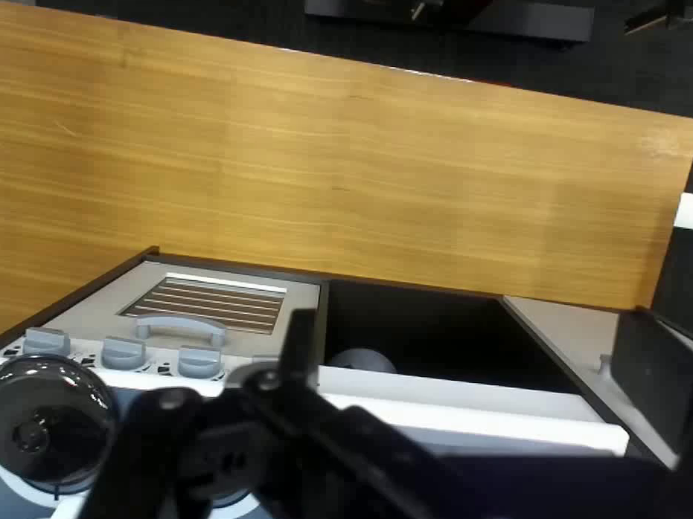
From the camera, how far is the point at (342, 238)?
97.5 cm.
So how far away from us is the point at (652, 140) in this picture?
93.9 cm.
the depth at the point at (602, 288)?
99.5 cm.
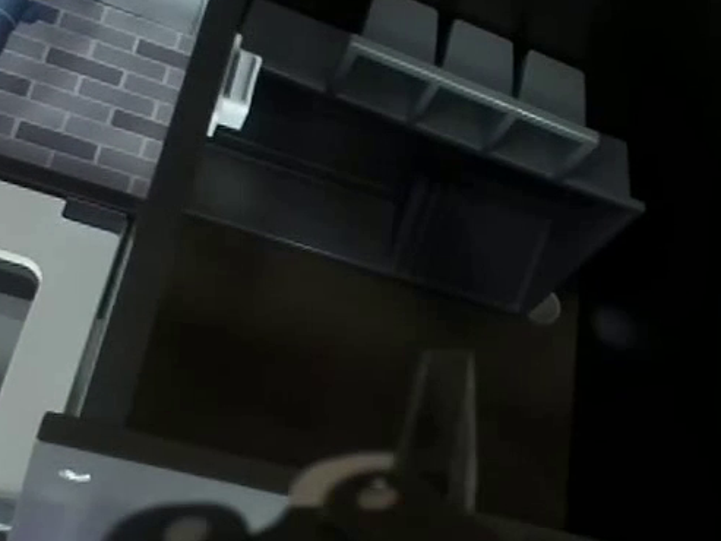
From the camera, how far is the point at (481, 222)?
61.1 cm.
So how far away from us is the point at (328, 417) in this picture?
63.1 cm.
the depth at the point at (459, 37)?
53.9 cm.
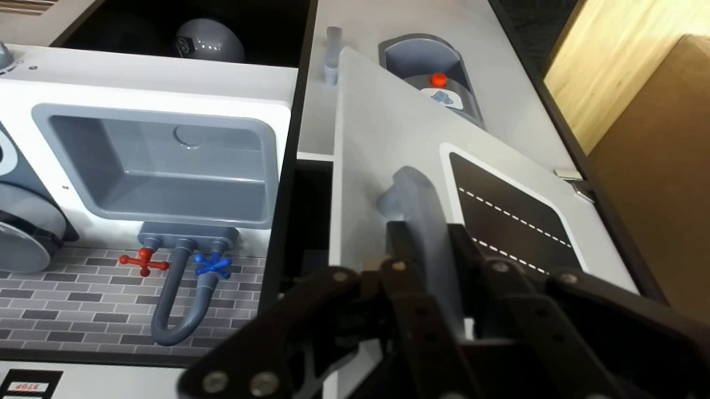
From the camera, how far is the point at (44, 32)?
49.8 cm.
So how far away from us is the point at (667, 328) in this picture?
9.8 cm.
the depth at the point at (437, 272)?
14.2 cm.
